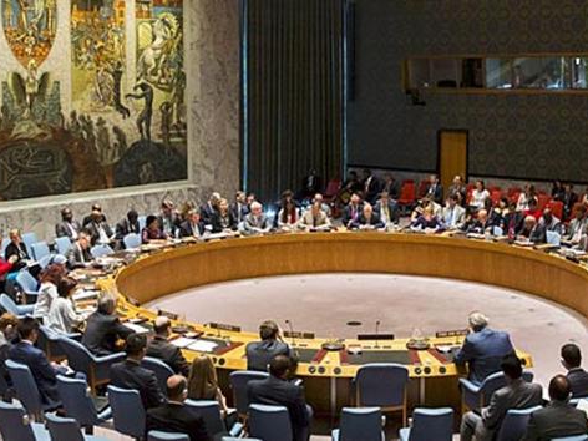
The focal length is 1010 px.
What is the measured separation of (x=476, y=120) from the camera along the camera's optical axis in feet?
80.7

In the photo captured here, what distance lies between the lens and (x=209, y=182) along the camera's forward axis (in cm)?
2196

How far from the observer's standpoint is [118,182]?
2021 centimetres

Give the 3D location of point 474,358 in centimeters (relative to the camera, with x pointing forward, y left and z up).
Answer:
(893, -160, -122)

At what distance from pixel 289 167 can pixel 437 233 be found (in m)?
8.70

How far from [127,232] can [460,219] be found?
5854 mm

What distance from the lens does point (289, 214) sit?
17.9 meters

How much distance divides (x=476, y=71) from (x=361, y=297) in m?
10.6

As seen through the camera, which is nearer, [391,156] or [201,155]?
[201,155]

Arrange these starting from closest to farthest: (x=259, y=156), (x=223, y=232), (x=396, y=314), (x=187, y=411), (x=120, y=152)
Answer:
1. (x=187, y=411)
2. (x=396, y=314)
3. (x=223, y=232)
4. (x=120, y=152)
5. (x=259, y=156)

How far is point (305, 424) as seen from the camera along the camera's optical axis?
8055mm

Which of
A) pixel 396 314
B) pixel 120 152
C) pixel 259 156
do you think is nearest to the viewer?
pixel 396 314

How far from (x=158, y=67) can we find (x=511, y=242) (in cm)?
843

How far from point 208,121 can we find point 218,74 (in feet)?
3.44

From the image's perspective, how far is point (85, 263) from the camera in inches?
558

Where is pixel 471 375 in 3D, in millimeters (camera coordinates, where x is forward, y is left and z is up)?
(9001, -1590, -1389)

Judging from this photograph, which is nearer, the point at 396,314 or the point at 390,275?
the point at 396,314

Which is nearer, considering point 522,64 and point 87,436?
point 87,436

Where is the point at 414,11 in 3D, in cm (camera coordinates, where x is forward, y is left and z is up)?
(2559, -306, 531)

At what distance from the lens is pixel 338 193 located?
81.3 ft

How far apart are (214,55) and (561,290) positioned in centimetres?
1007

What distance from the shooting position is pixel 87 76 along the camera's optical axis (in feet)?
62.7

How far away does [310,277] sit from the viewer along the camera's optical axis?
17155 mm
